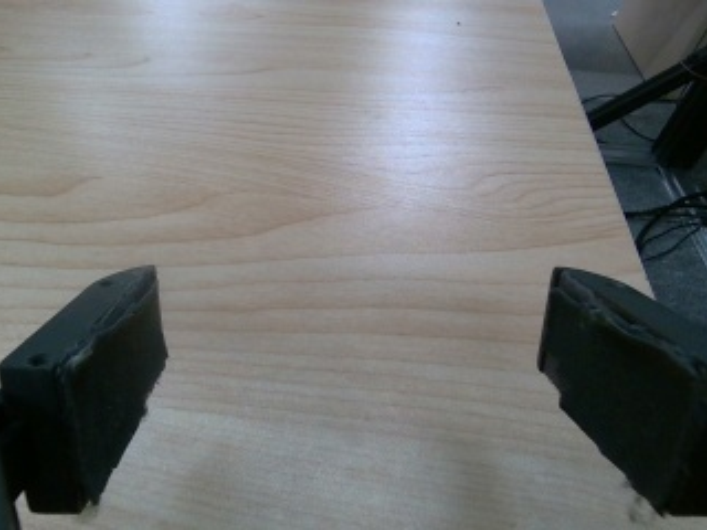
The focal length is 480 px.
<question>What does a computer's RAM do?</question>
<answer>RAM temporarily holds the data and programs a computer is using so they can be accessed quickly.</answer>
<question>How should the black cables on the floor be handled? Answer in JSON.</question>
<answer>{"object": "black cables", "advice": "Move them gently, without yanking or sharply bending them."}</answer>
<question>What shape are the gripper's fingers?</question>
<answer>chunky, angular blocks</answer>
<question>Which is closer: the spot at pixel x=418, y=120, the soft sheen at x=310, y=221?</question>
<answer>The soft sheen at x=310, y=221, it seems.</answer>
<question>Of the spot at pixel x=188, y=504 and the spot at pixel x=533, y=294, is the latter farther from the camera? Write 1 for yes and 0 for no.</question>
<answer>1</answer>
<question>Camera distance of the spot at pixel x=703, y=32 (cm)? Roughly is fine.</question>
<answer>120 centimetres from the camera.</answer>
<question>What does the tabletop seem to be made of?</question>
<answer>wood or wood-look laminate</answer>
